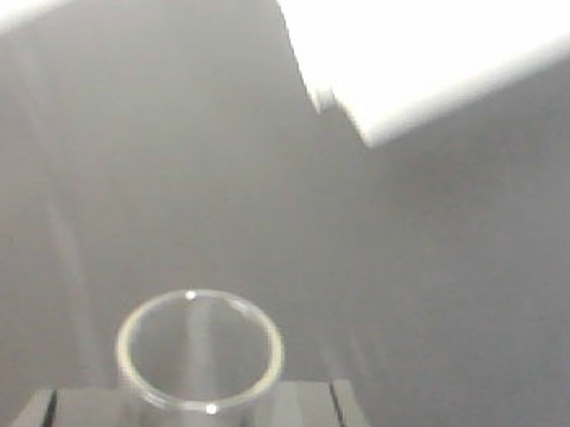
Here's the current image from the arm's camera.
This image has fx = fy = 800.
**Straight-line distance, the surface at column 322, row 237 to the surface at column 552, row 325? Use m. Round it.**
0.11

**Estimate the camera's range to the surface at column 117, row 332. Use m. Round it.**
0.38

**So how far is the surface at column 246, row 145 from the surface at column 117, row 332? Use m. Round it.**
0.13

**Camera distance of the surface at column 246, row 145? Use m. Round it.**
0.44

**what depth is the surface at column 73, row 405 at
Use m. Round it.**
0.10

